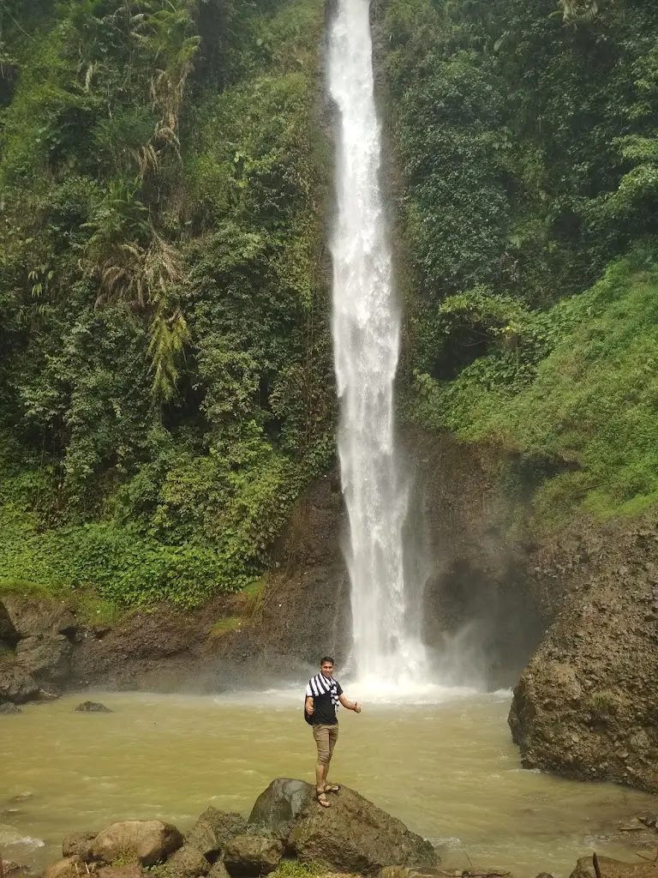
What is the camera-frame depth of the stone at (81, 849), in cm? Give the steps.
Edge pixels: (62, 846), (92, 846)
Physical size parallel to the image plane ≈ 24.1 cm
Size in the image = 92 − 62 = 30 px
Focal length ≈ 740 px
Distance from the camera = focal length × physical size ÷ size in the image = 740 × 24.1 ÷ 30 = 594.5 cm
